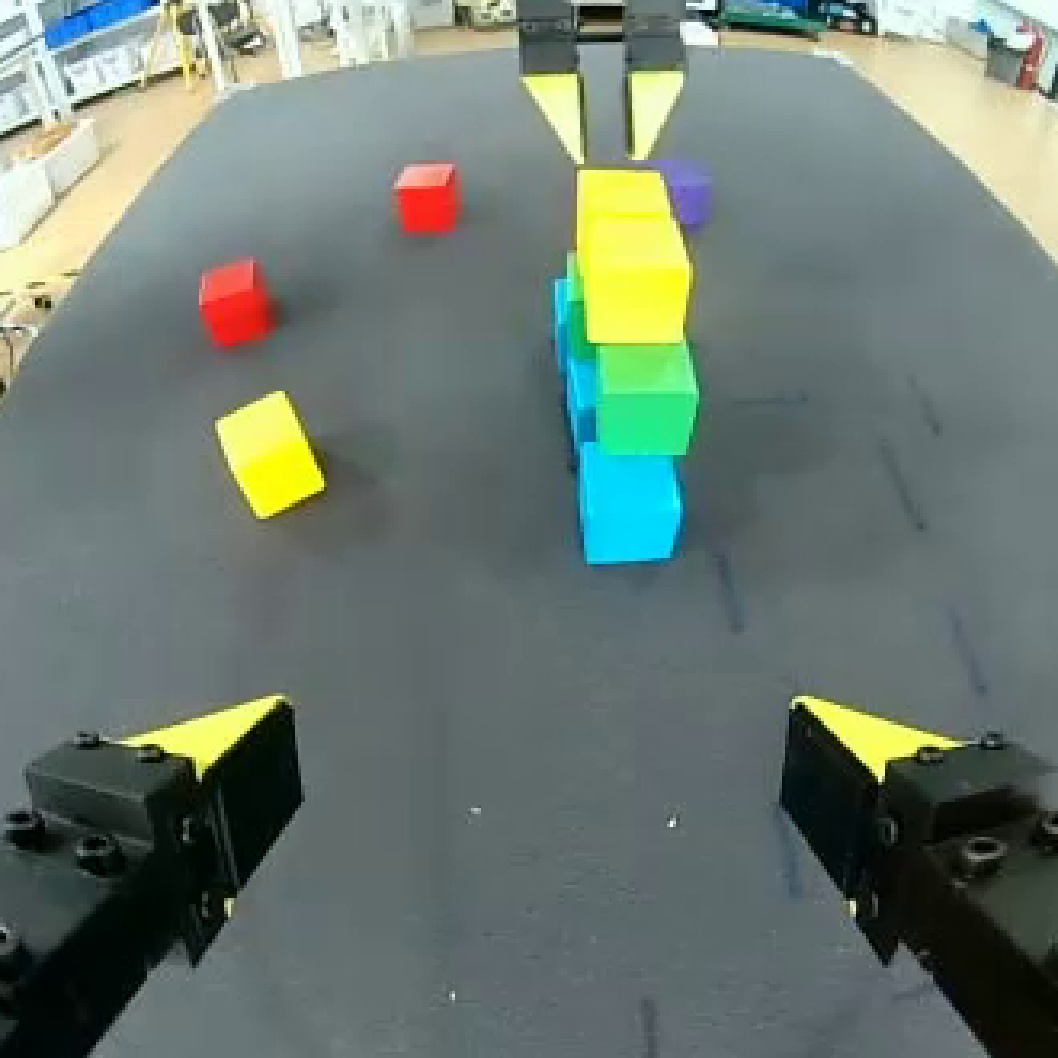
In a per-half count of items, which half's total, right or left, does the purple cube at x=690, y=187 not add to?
left
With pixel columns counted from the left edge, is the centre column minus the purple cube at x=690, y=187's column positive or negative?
negative
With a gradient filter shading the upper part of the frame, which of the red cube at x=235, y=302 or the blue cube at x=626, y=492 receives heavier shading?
the red cube
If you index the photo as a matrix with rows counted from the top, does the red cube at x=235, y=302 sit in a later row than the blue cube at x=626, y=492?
no
